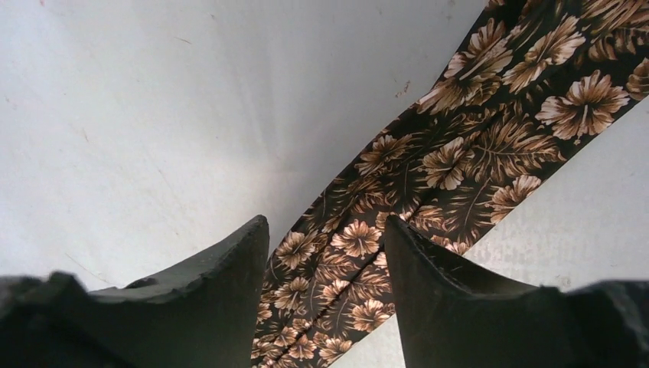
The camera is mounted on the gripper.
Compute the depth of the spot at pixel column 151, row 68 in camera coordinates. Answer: About 16.1 cm.
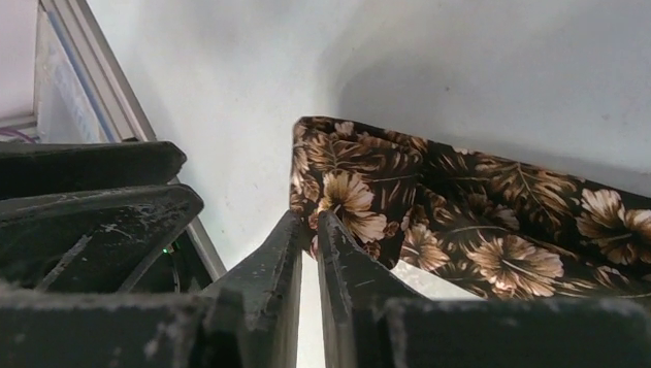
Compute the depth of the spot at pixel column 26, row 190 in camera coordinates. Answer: About 17.7 cm.
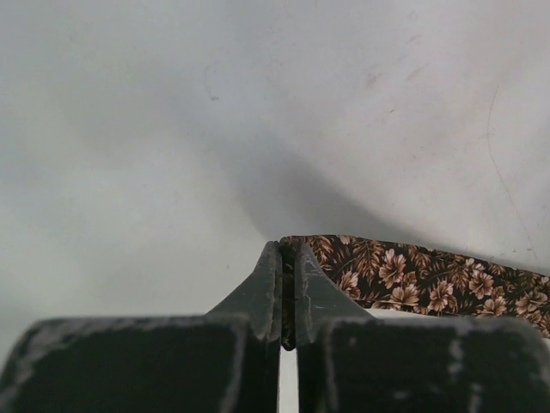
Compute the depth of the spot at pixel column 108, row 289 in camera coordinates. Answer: About 17.6 cm.
